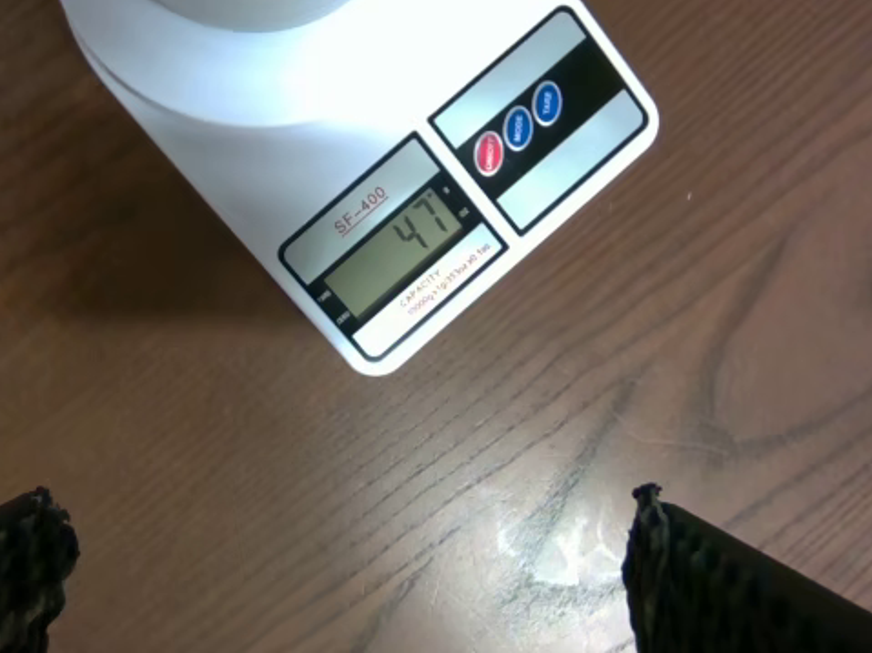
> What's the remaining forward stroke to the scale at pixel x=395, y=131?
15.1 centimeters from the fingertips.
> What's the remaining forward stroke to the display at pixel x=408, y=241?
13.8 centimeters from the fingertips.
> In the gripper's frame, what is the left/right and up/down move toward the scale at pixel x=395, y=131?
It's 1.5 centimeters right and 4.1 centimeters up.
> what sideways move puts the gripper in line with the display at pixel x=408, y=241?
Roughly 2.0 centimeters right.
